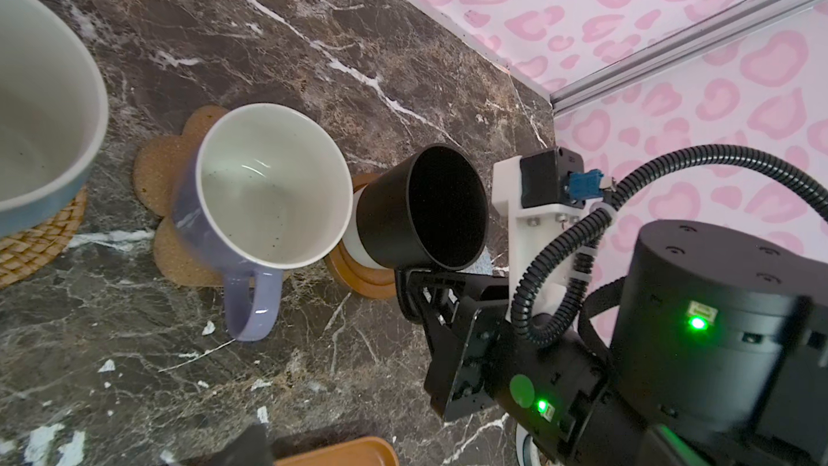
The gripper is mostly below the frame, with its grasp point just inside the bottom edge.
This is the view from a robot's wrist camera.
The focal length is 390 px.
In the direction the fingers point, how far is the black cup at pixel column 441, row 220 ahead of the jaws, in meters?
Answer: 0.246 meters
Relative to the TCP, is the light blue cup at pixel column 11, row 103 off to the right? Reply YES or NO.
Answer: NO
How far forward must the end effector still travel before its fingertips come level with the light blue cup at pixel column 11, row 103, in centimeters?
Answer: 14.6 centimeters
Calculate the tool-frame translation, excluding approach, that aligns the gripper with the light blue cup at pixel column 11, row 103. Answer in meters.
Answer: left: 0.225 meters, then up: 0.052 meters
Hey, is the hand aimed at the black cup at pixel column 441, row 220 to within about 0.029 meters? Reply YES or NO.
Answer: NO
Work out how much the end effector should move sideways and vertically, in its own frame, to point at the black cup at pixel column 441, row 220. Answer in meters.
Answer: left: 0.006 meters, then down: 0.061 meters
